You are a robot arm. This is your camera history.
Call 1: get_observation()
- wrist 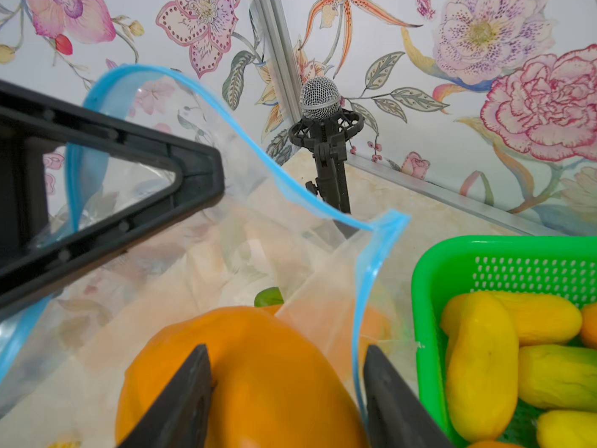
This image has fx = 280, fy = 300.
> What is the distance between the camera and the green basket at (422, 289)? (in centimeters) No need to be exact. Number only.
29
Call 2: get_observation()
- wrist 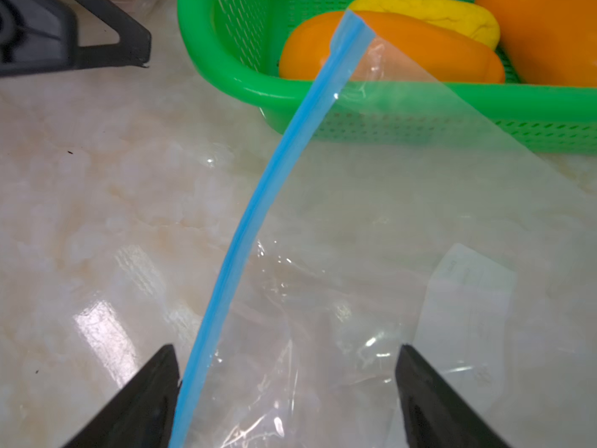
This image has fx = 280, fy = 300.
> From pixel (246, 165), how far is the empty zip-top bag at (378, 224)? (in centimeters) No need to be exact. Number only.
11
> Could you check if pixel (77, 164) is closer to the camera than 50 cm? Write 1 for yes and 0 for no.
1
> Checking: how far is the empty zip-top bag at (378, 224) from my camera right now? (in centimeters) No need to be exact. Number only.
21
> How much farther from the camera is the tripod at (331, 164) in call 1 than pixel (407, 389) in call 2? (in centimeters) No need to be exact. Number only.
22
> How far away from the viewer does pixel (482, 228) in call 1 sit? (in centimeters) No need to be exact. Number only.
42
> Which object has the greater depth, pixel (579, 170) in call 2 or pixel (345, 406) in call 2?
pixel (579, 170) in call 2
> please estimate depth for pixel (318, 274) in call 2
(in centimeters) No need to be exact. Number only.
20
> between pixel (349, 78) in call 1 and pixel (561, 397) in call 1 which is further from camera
pixel (349, 78) in call 1
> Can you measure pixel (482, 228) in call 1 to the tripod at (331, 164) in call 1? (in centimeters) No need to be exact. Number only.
26
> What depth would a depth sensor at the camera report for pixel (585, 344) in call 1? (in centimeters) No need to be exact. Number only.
29
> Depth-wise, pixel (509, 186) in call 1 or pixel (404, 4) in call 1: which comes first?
pixel (404, 4) in call 1
